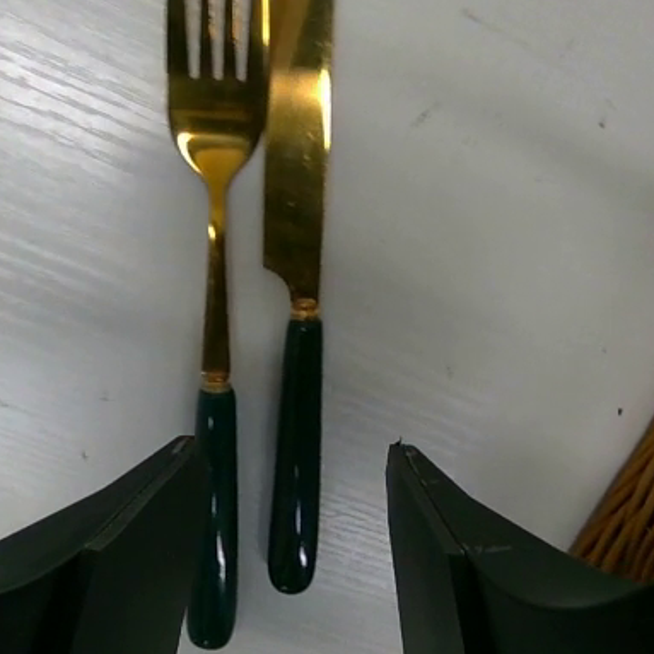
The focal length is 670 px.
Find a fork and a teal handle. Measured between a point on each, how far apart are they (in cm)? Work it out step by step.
Fork: pixel (217, 113), depth ≈ 16.0 cm
Teal handle: pixel (212, 605), depth ≈ 19.3 cm
Offset across the image ≈ 12.9 cm
Depth offset = 19.3 - 16.0 = 3.3 cm
Total distance = √(offset across the image² + depth offset²) = √(12.9² + 3.3²) = 13.3 cm
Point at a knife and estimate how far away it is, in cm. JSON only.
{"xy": [301, 84], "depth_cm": 16.2}
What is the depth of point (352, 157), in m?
0.170
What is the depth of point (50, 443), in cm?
17.8
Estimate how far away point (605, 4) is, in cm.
17.0
